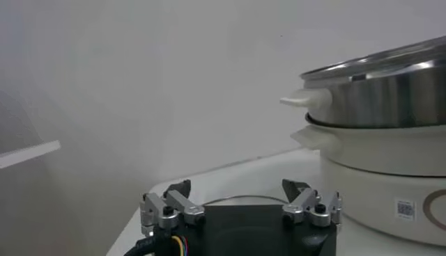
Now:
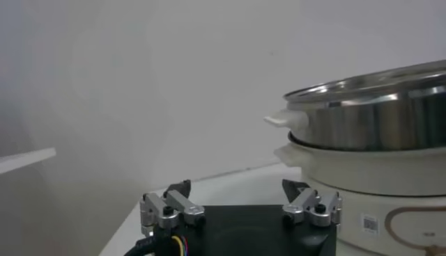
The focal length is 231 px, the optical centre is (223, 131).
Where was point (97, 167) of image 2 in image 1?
[102, 162]
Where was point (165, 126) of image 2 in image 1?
[170, 117]
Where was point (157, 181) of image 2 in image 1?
[165, 173]
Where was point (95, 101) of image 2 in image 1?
[98, 94]
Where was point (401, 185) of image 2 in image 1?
[441, 164]
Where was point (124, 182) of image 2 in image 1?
[130, 177]
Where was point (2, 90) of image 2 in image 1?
[2, 86]
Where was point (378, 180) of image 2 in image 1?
[414, 159]
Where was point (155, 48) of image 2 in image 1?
[157, 36]
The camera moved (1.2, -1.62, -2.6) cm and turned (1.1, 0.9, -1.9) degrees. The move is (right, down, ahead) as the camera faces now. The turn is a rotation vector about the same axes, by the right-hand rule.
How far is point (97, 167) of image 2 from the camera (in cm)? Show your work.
Same point in image 1: (102, 162)
Lens distortion: small
Without the rotation = (102, 162) rotated by (-1.1, -0.9, 1.9) degrees = (96, 163)
Shift in y = 163 − 167 = -4 px, too small to triangulate
Depth ≈ 70.6 cm
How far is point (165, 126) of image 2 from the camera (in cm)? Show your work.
Same point in image 1: (170, 117)
Lens distortion: small
Without the rotation = (170, 117) rotated by (-1.1, -0.9, 1.9) degrees = (167, 120)
Shift in y = 120 − 126 = -6 px, too small to triangulate
Depth ≈ 68.9 cm
